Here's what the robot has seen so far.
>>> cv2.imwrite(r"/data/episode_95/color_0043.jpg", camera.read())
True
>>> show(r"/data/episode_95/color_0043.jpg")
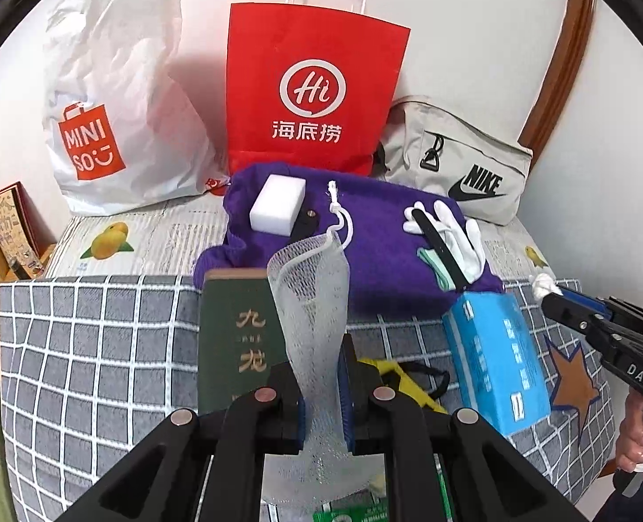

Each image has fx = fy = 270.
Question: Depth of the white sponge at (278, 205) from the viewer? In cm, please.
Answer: 32 cm.

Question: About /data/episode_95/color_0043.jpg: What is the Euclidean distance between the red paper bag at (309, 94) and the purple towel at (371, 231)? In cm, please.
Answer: 20 cm.

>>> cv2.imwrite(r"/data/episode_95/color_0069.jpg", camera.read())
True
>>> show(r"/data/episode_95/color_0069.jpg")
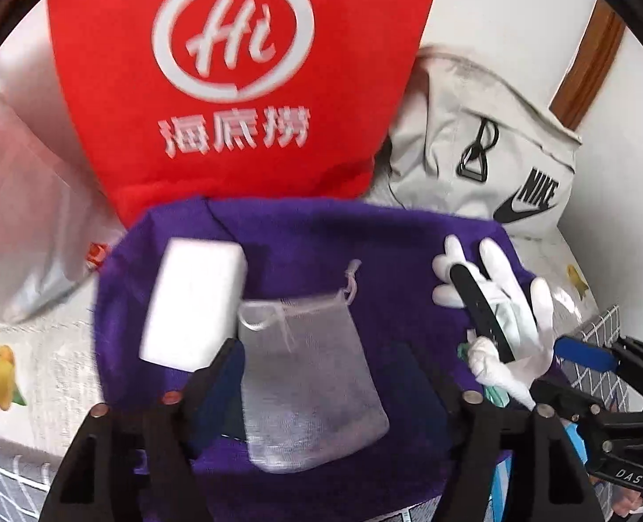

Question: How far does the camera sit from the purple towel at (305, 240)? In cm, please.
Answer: 21 cm.

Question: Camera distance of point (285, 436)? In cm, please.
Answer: 13 cm.

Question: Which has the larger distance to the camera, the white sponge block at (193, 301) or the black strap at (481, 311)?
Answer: The black strap.

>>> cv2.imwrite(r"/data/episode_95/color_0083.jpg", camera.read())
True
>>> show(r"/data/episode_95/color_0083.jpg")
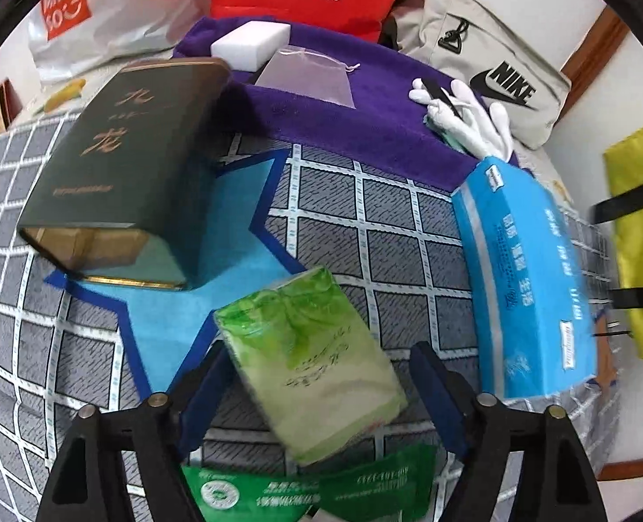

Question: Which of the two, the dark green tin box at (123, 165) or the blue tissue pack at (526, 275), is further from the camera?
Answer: The blue tissue pack.

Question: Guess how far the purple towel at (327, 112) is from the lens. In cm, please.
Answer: 15 cm.

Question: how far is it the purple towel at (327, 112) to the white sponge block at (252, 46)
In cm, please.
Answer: 12 cm.

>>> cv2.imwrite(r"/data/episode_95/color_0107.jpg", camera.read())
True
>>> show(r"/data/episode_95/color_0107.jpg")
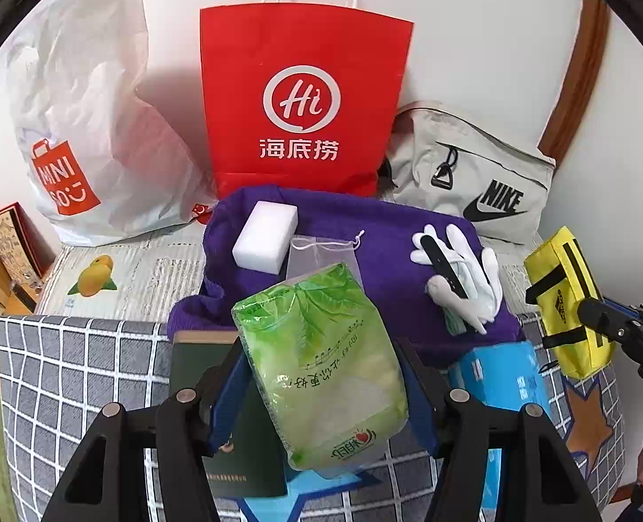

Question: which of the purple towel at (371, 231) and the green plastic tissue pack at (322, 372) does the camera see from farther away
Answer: The purple towel.

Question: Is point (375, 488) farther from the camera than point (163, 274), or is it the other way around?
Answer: Point (163, 274).

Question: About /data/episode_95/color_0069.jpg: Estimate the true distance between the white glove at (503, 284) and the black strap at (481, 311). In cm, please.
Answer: 3 cm.

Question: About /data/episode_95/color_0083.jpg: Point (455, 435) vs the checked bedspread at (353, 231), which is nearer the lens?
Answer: Point (455, 435).

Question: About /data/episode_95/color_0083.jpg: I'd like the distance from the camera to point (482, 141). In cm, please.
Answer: 20 cm.

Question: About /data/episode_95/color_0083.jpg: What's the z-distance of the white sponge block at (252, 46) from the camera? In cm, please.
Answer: 18 cm.

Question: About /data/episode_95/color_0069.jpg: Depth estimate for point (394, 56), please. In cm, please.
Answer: 13 cm.

